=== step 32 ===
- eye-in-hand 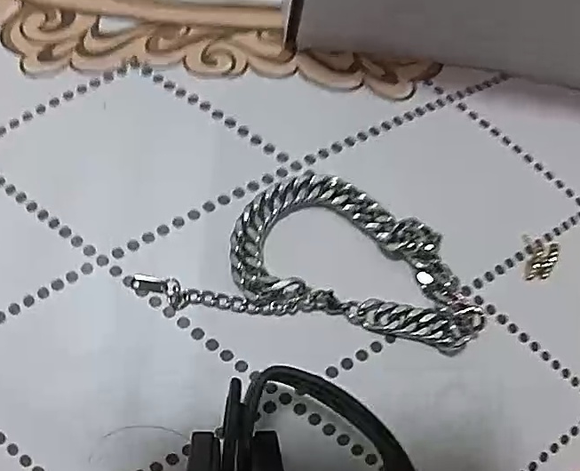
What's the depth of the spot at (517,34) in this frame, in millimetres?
168
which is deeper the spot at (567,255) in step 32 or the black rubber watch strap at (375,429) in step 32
spot at (567,255) in step 32
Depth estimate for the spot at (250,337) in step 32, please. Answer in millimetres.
143
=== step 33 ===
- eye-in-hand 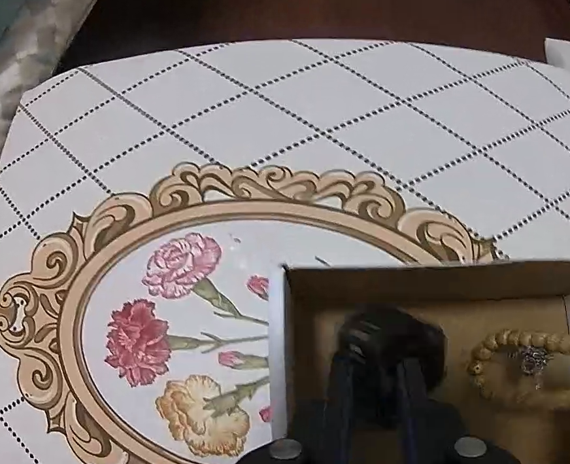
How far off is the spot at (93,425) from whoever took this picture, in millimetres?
198
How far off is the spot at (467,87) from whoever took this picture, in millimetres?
263
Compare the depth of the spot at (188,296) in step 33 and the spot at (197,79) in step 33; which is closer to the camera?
spot at (188,296) in step 33
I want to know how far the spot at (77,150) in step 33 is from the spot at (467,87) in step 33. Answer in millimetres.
289
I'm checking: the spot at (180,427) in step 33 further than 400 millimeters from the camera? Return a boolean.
False
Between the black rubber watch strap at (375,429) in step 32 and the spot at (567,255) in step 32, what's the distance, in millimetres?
91
